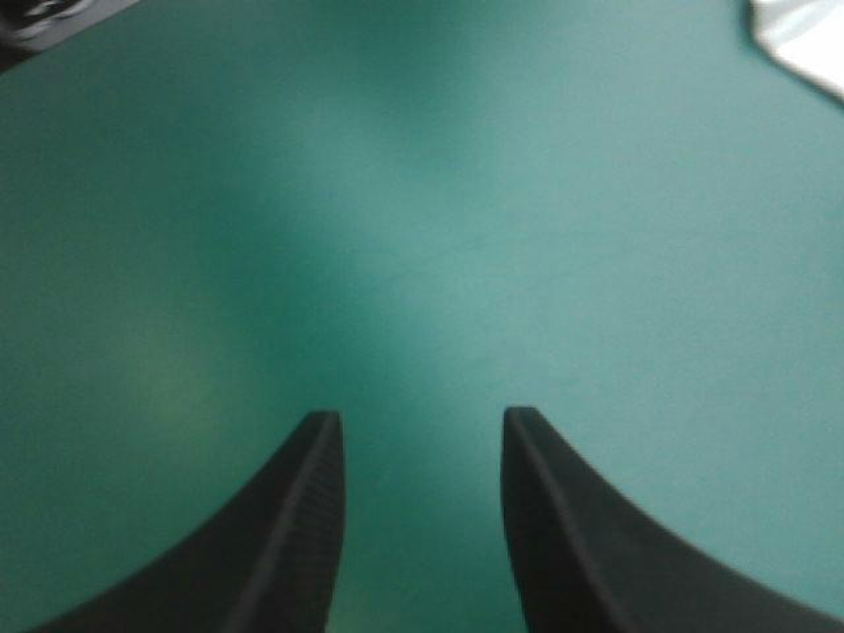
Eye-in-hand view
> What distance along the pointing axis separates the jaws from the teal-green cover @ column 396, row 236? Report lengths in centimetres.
29 centimetres
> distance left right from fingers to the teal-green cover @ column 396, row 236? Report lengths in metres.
0.01 metres to the left
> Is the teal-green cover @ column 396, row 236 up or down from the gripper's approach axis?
down
